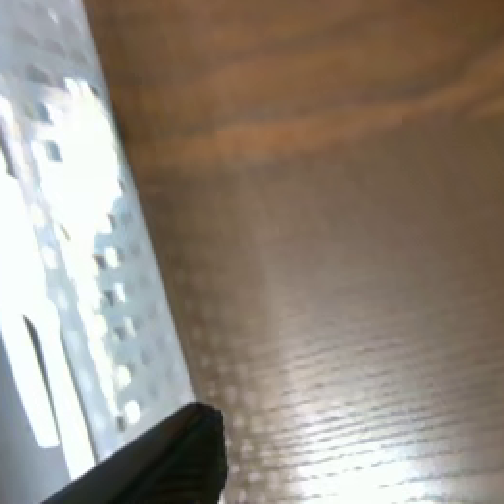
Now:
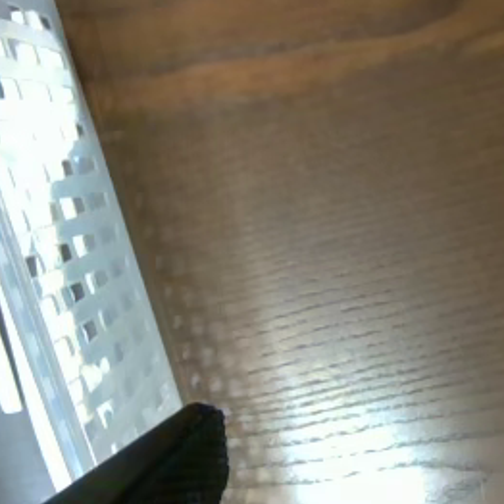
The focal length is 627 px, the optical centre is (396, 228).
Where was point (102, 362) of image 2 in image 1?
[139, 399]
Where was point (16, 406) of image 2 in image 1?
[52, 441]
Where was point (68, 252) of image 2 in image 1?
[112, 299]
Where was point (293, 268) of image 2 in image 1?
[313, 312]
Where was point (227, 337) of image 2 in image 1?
[251, 376]
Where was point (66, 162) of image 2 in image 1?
[111, 216]
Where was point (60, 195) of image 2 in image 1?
[105, 246]
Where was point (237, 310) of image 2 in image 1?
[260, 351]
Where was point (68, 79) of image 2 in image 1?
[113, 141]
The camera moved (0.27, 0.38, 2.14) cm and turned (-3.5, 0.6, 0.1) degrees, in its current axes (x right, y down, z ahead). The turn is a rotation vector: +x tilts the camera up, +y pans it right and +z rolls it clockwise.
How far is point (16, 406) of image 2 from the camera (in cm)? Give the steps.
Match in image 1: (52, 441)
Lens distortion: small
With the camera's turn undone = (52, 441) rotated by (3.5, -0.6, -0.1) degrees = (50, 401)
Shift in x = 50 - 16 = 34 px
Pixels from centre = 50 - 396 = -346 px
Depth = (focal length * move right - pixels from centre * move ahead) / shift = (627 * 0.27 - (-346) * 2.14) / 34 = (169.29 - (-740.44)) / 34 = 909.73 / 34 = 26.8 cm
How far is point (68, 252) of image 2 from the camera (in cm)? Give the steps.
Match in image 1: (112, 299)
Lens distortion: small
With the camera's turn undone = (112, 299) rotated by (3.5, -0.6, -0.1) degrees = (106, 261)
Shift in x = 106 - 68 = 38 px
Pixels from centre = 106 - 396 = -290 px
Depth = (focal length * move right - pixels from centre * move ahead) / shift = (627 * 0.27 - (-290) * 2.14) / 38 = (169.29 - (-620.6)) / 38 = 789.89 / 38 = 20.8 cm
